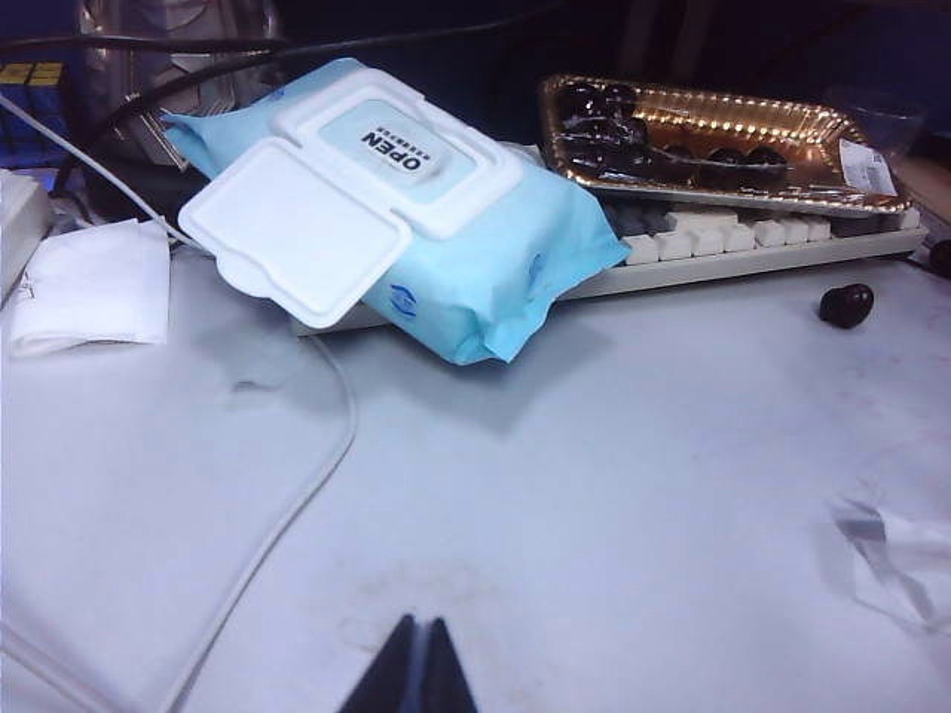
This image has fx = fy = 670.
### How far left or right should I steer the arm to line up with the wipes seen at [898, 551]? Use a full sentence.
The left-right offset of the wipes seen at [898, 551] with respect to the end effector is 183 millimeters to the right.

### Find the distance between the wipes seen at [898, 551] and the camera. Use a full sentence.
The depth of the wipes seen at [898, 551] is 290 millimeters.

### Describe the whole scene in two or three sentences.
A light blue pack with a raised white lid leans on a pale keyboard at the back of a whitish desk, beside a gold tray holding dark, glossy round items. One similar dark item lies on the desk at the right, while a folded white tissue and a white cable are on the left. The dark tips of a gripper show at the bottom edge, and a crumpled white piece lies at the right.

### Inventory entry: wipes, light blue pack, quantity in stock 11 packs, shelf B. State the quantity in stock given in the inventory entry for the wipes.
The entry lists 11 packs in stock.

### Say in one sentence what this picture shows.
A cluttered light-coloured desk holds an open pack of wipes and a gold tray of dark round items, both resting on a keyboard, with cables and crumpled white paper nearby.

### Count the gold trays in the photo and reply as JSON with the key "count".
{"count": 1}

